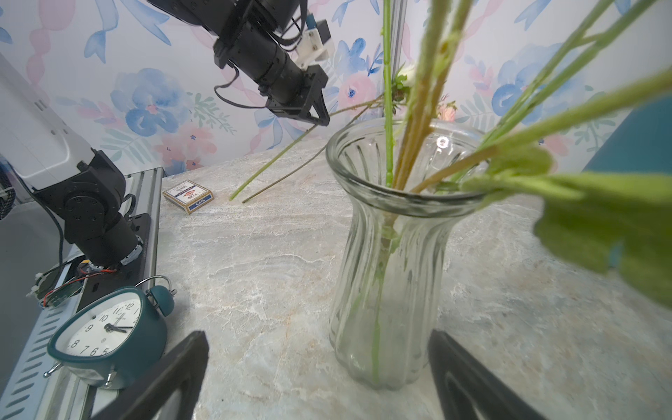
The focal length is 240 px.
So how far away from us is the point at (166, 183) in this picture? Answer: 55.5 cm
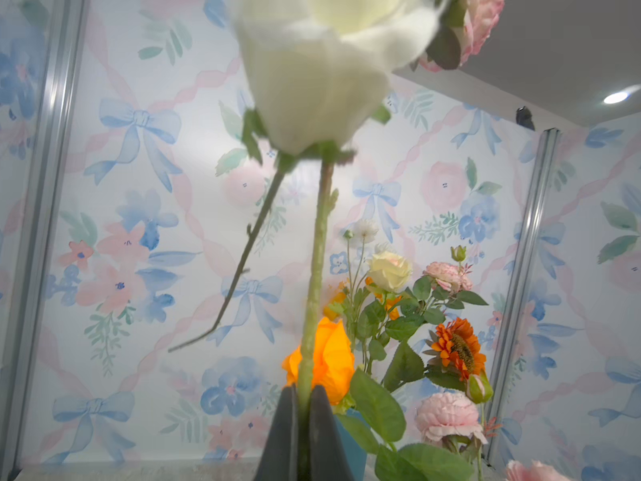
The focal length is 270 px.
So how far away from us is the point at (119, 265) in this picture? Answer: 51.7 cm
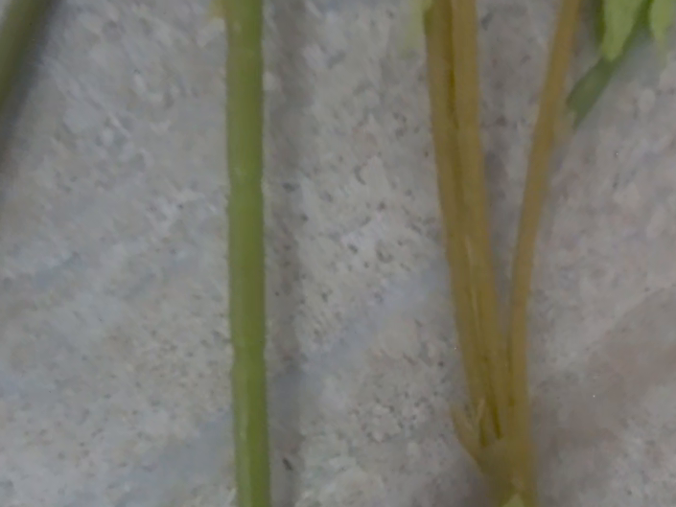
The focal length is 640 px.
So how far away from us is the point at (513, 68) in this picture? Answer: 10.1 cm
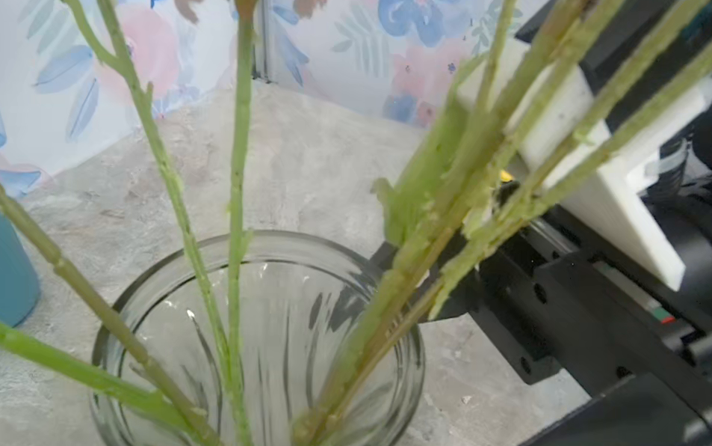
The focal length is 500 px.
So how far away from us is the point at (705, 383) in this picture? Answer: 14.2 cm
